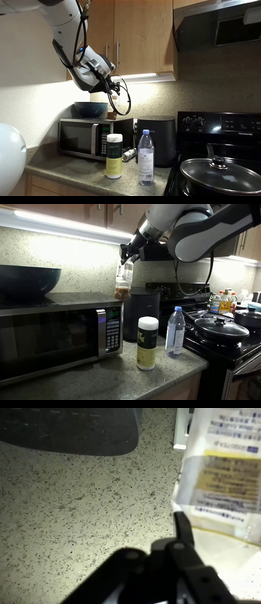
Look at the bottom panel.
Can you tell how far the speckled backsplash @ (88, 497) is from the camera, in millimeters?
About 556 millimeters from the camera.
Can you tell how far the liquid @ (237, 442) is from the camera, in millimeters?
About 142 millimeters from the camera.
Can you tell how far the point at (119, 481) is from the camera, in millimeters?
About 555 millimeters from the camera.
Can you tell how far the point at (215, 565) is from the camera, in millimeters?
About 149 millimeters from the camera.
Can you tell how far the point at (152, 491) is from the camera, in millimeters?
About 546 millimeters from the camera.
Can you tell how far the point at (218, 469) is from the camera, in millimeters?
About 146 millimeters from the camera.
